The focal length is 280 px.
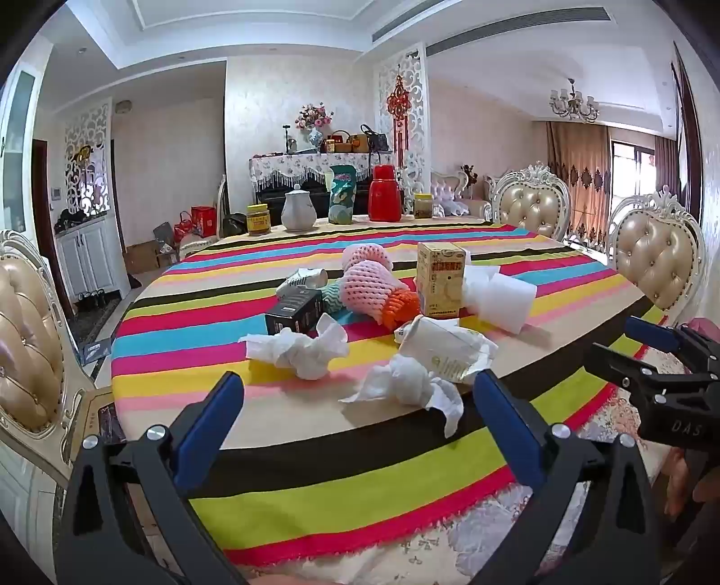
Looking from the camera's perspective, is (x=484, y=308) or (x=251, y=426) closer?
(x=251, y=426)

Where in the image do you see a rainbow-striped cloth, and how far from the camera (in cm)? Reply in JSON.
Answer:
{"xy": [315, 454], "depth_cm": 18.6}

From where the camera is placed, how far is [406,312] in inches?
13.23

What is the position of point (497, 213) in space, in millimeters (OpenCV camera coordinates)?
(863, -516, 1530)

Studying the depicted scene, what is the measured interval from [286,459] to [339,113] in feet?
11.09

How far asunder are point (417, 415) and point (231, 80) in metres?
3.36

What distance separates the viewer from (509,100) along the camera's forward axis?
11.183 ft

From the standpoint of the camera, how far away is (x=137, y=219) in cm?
292.2

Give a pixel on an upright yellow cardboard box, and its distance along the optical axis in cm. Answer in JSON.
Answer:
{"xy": [439, 279], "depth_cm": 35.4}

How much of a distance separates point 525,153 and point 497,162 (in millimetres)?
992

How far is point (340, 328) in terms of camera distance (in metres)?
0.28

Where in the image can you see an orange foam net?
(398, 306)

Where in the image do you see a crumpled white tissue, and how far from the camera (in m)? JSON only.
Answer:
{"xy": [405, 389], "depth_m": 0.221}

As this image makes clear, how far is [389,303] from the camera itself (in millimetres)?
334

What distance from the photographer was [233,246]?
80.8 cm

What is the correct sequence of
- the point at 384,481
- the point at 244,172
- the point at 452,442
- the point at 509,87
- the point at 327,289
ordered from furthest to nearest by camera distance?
the point at 509,87, the point at 244,172, the point at 327,289, the point at 452,442, the point at 384,481

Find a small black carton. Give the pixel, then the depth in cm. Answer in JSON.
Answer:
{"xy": [293, 315], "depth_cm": 31.7}

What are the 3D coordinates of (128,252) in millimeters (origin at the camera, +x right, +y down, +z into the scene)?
(-3328, -631, 2930)

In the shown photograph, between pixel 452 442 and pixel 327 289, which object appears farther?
pixel 327 289

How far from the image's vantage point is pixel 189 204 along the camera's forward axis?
3.14 m

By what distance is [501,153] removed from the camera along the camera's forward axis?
154.80 inches

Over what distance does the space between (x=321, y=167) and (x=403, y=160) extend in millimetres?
909
